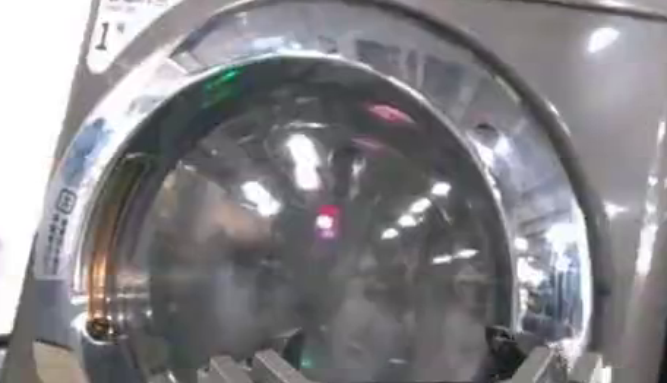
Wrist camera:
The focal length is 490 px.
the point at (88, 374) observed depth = 48.2 centimeters
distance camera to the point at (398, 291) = 47.1 centimeters
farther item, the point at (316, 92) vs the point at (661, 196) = the point at (316, 92)
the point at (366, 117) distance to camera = 48.6 centimeters
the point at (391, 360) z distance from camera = 45.9 centimeters
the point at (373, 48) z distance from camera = 45.0 centimeters
